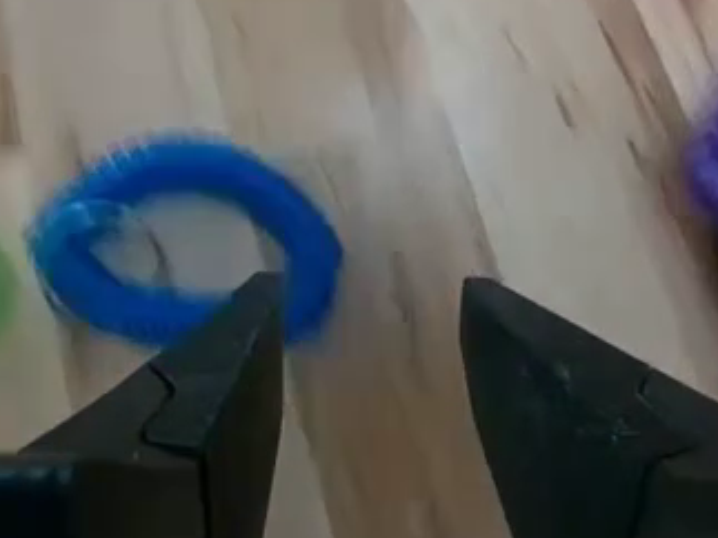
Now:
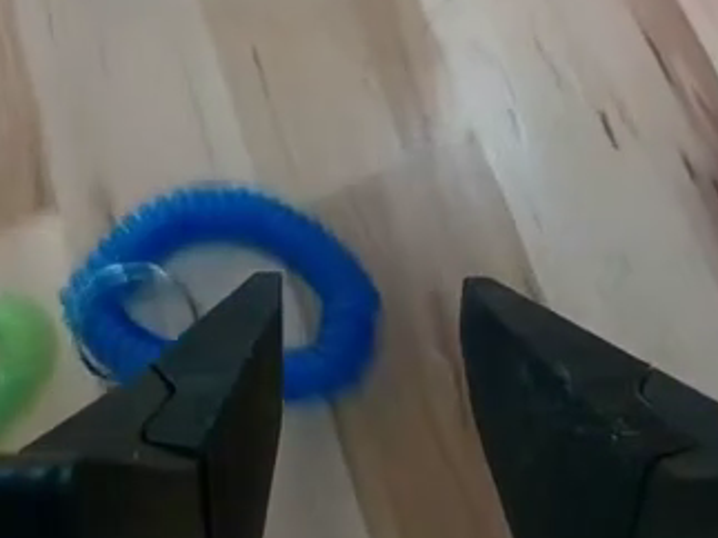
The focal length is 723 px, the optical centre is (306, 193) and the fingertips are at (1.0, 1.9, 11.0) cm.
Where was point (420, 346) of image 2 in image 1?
[378, 300]
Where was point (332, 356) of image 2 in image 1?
[294, 304]
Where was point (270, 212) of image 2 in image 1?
[241, 166]
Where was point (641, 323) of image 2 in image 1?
[583, 291]
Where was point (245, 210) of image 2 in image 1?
[218, 163]
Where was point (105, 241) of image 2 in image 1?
[74, 181]
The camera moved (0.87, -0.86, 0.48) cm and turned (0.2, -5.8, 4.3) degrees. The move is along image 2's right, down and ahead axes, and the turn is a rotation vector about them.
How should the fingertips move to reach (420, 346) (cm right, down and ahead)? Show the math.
Same point in image 1: (378, 300)
Lens distortion: small
Corrected for the turn = (378, 300) rotated by (-0.2, 5.8, -4.3) degrees = (461, 296)
Shift in y = 296 - 346 = -50 px
Pixels from centre = 296 - 193 = 103 px
Depth = (focal length * move down - pixels from centre * move ahead) / shift = (723 * (-0.86) - 103 * 0.48) / (-50) = (-621.78 - 49.44) / (-50) = -671.22 / (-50) = 13.4 cm
Right of the camera = (x - centre x) * depth / focal length = (420 - 306) * 13.4 / 723 = 2.1 cm
Down from the camera = (y - centre y) * depth / focal length = (346 - 193) * 13.4 / 723 = 2.8 cm
Offset = (right, down, depth) - fingertips = (2.1, 2.8, 13.4) - (1.0, 1.9, 11.0) = (1.1, 0.9, 2.4) cm
If I closed now, would that point be between the fingertips? no
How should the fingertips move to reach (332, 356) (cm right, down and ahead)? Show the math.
Same point in image 1: (294, 304)
Lens distortion: small
Corrected for the turn = (294, 304) rotated by (-0.2, 5.8, -4.3) degrees = (376, 305)
Shift in y = 305 - 356 = -51 px
Pixels from centre = 305 - 193 = 112 px
Depth = (focal length * move down - pixels from centre * move ahead) / shift = (723 * (-0.86) - 112 * 0.48) / (-51) = (-621.78 - 53.76) / (-51) = -675.54 / (-51) = 13.2 cm
Right of the camera = (x - centre x) * depth / focal length = (332 - 306) * 13.2 / 723 = 0.5 cm
Down from the camera = (y - centre y) * depth / focal length = (356 - 193) * 13.2 / 723 = 3.0 cm
Offset = (right, down, depth) - fingertips = (0.5, 3.0, 13.2) - (1.0, 1.9, 11.0) = (-0.5, 1.1, 2.2) cm
If I closed now, would that point be between the fingertips? no
